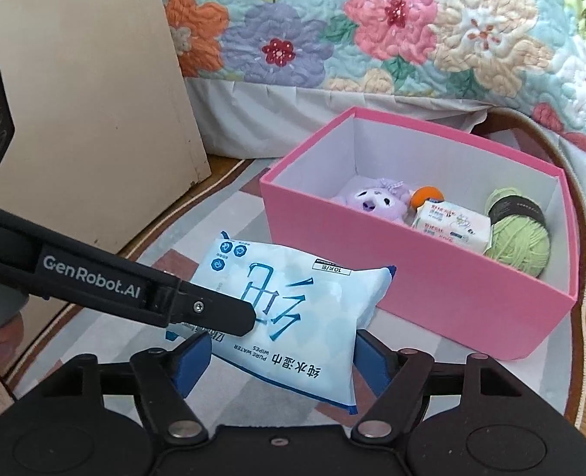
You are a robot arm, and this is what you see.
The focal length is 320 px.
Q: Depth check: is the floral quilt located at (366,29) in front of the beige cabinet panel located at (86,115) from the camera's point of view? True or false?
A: False
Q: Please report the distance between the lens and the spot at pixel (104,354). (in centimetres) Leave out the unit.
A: 28.8
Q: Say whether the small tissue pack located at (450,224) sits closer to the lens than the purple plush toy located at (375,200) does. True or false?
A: True
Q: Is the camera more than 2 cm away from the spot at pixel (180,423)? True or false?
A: True
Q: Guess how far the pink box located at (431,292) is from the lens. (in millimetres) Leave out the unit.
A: 244
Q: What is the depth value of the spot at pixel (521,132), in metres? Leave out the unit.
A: 0.326
